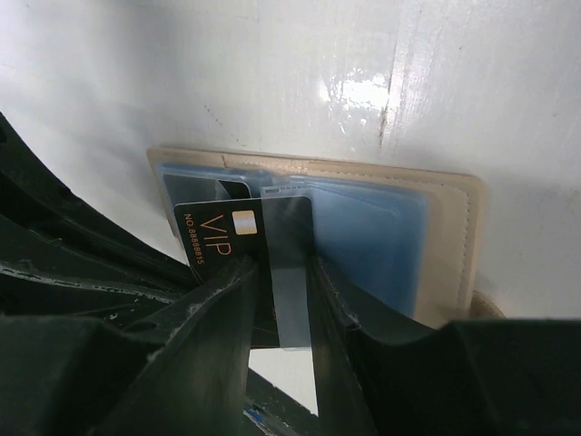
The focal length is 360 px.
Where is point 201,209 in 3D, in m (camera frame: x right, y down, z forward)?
(-0.035, -0.002, 0.143)

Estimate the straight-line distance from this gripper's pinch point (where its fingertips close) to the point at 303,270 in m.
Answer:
0.011

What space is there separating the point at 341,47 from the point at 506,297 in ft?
0.303

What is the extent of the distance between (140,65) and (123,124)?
1.72 inches

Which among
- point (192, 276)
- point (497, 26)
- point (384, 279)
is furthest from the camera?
point (192, 276)

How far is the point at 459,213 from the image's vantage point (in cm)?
10.7

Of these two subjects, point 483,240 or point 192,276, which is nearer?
point 483,240

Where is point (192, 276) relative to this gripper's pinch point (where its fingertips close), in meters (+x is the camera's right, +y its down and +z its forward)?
(-0.040, 0.009, 0.009)

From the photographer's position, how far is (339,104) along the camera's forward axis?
114mm

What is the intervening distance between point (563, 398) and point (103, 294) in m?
0.146

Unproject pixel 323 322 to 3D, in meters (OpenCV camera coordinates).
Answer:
(0.009, 0.028, 0.094)

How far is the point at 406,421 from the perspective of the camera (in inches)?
1.66

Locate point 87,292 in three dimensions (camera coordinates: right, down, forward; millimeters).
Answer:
(-77, 29, 135)

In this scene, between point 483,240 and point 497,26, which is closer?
point 497,26

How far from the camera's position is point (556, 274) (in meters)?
0.099

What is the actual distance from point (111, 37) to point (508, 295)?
19.5 cm

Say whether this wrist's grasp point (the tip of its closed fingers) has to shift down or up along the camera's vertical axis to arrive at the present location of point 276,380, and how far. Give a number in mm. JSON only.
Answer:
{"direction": "down", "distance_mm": 89}

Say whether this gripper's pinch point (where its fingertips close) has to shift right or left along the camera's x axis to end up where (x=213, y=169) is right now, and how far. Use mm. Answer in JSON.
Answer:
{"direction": "left", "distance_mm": 30}

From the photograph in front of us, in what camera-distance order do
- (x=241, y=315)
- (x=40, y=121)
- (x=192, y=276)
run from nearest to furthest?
(x=241, y=315) < (x=192, y=276) < (x=40, y=121)

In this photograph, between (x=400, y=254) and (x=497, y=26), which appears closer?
(x=497, y=26)

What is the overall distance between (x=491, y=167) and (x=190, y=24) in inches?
4.60

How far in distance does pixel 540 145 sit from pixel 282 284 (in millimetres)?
107

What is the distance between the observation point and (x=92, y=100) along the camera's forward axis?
0.203 meters

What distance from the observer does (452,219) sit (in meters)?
0.109

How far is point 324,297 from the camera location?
0.094m

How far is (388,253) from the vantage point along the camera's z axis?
0.124 meters

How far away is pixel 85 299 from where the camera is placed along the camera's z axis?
0.138 metres
